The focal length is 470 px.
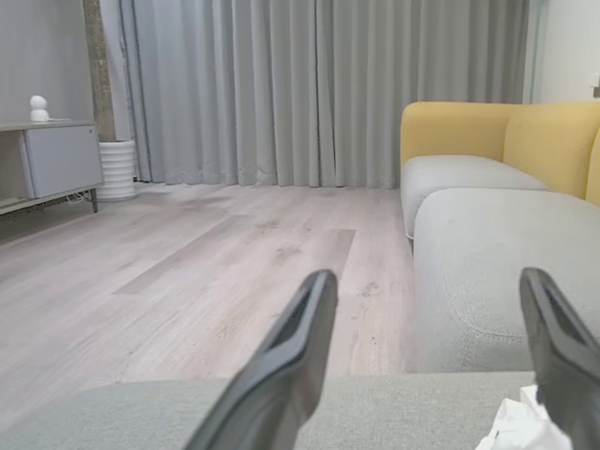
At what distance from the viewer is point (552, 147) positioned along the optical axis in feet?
5.70

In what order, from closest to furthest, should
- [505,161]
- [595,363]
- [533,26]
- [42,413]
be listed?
[595,363], [42,413], [505,161], [533,26]

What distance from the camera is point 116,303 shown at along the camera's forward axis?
160.2cm

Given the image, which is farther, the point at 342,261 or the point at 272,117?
the point at 272,117

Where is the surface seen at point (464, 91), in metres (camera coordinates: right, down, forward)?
(1.219, -1.015, 3.386)

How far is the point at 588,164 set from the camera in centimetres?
146.9

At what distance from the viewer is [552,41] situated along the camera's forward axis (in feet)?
8.67

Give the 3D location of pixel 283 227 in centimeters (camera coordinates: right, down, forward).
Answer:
(-7.1, 1.3, 247.2)

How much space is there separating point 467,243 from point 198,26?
129.25 inches

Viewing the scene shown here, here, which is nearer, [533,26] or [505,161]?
[505,161]

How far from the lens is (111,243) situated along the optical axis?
2.28 m

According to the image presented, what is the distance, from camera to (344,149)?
3.64m

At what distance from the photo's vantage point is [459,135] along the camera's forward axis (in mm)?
2659

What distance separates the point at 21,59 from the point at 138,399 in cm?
293.5

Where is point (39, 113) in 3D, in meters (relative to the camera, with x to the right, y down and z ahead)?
(-1.271, -0.556, 2.749)

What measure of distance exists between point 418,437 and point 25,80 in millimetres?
3115

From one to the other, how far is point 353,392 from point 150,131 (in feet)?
12.21

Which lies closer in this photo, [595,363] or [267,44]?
[595,363]

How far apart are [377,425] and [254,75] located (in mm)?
3547

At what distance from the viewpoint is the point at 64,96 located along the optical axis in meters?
3.20

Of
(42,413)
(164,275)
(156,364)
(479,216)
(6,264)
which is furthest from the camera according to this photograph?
(6,264)

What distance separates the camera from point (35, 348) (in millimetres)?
1349

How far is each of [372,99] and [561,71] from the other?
141.0cm
